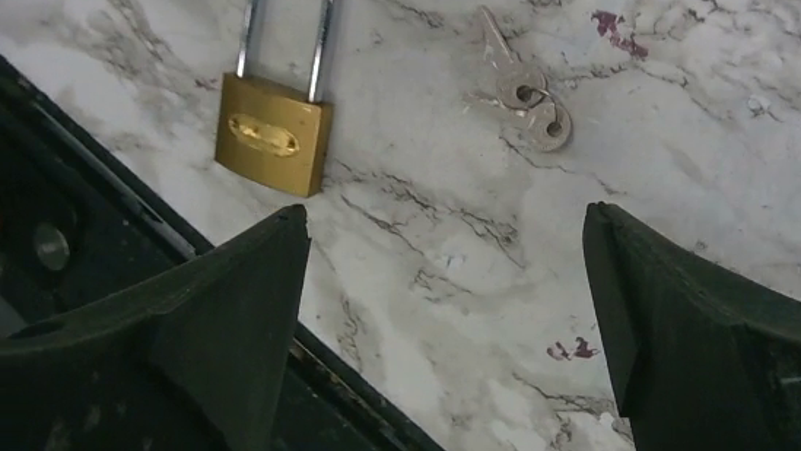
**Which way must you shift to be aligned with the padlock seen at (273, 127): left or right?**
left

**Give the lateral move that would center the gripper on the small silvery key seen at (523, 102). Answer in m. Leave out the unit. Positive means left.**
-0.027

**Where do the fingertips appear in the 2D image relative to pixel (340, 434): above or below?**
above

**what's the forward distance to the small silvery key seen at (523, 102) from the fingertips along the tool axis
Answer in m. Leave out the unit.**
0.080

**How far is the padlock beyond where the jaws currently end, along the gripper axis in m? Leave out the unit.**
0.091

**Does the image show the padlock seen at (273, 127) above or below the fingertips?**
above

